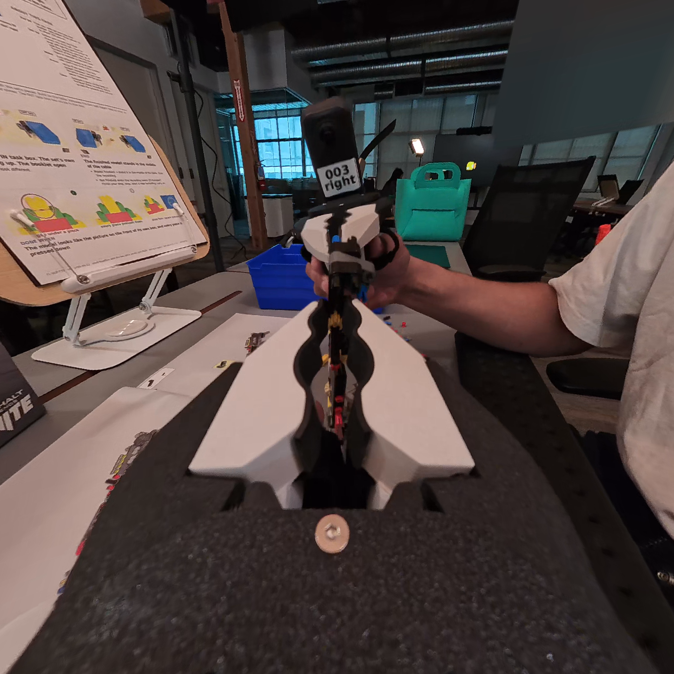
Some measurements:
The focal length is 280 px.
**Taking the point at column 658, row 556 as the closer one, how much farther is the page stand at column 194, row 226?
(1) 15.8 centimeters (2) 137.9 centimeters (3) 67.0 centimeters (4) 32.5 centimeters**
4

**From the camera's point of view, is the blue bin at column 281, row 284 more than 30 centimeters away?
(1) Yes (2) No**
1

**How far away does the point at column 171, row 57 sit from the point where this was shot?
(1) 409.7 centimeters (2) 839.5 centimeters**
1

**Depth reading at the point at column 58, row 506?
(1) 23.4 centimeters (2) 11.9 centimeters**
1

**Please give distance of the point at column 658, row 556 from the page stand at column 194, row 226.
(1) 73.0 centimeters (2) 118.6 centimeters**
1

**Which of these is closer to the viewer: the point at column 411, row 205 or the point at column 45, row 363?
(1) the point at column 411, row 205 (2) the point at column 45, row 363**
2

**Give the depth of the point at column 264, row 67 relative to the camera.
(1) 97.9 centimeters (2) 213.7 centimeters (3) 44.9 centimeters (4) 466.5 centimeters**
4

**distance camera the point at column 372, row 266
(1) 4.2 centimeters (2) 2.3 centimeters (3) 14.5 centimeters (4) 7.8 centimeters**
3

